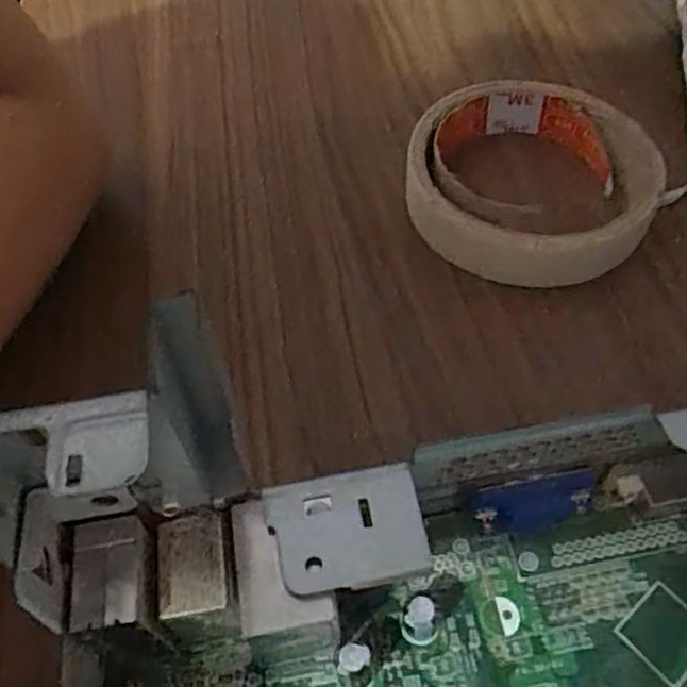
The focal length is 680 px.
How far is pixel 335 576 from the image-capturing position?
13.7 centimetres

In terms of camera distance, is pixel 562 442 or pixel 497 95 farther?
pixel 497 95

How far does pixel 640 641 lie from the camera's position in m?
0.158

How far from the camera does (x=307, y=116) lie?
0.287 meters

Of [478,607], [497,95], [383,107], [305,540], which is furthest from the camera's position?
[383,107]

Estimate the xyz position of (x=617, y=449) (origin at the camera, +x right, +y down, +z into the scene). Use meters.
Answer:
(0.067, 0.026, 0.166)

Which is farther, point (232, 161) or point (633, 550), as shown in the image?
point (232, 161)

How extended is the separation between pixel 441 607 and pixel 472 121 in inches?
7.15

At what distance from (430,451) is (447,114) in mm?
151

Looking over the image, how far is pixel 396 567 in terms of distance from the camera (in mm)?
137

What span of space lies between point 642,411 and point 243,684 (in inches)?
4.33

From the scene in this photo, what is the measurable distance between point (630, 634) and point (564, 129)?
0.607ft

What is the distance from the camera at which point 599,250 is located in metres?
0.214

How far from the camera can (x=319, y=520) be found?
14.4 centimetres

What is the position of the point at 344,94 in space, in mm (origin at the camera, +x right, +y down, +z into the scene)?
(0, -109, 297)

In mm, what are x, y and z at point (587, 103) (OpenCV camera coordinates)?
(92, -90, 251)

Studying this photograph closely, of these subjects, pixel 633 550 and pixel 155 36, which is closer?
pixel 633 550

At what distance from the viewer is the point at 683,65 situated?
27.9 centimetres

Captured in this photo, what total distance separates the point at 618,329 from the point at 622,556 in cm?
7.9

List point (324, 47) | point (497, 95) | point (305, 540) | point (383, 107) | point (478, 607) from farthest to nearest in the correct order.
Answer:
point (324, 47) → point (383, 107) → point (497, 95) → point (478, 607) → point (305, 540)

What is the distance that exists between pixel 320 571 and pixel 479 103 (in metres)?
0.190

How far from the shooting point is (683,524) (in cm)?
17.2

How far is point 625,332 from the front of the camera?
0.217m
